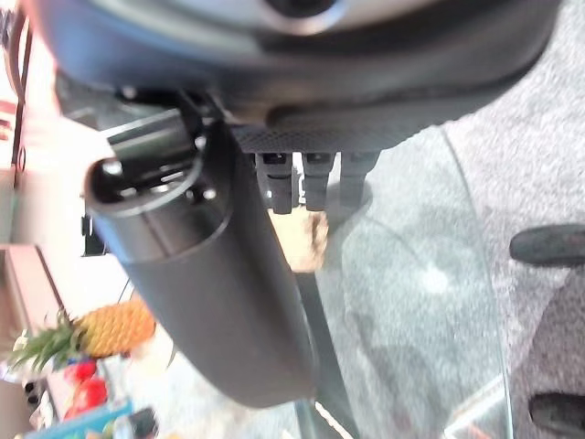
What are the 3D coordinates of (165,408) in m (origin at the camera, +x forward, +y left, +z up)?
(0.565, 0.261, -0.378)

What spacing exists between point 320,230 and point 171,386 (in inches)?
18.28

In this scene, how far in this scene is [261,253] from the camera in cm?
7.2

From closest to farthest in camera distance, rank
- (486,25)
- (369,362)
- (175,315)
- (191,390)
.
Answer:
(486,25)
(175,315)
(369,362)
(191,390)

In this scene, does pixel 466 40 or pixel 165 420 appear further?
pixel 165 420

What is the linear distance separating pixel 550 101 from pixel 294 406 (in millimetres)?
709

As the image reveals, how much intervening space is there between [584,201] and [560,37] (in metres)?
0.32

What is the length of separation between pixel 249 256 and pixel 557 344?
706mm

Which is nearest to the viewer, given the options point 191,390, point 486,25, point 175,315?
point 486,25

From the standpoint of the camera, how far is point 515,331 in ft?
1.81

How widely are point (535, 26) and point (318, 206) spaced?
0.12 m

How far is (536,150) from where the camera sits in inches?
21.22

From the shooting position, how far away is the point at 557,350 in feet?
1.67

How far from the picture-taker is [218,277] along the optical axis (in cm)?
6.4

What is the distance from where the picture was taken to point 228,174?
0.06 m

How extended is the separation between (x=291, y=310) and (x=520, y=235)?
0.65 metres

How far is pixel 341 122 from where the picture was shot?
2.44 inches

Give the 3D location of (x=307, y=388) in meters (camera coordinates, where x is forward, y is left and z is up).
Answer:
(0.101, -0.006, -0.060)

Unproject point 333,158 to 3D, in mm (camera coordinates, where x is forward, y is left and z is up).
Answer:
(114, -17, 28)

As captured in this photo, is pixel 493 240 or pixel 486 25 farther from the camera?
pixel 493 240

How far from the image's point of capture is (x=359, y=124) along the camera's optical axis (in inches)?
2.48

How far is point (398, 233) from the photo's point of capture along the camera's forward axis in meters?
0.32

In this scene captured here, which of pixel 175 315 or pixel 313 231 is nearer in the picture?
pixel 175 315
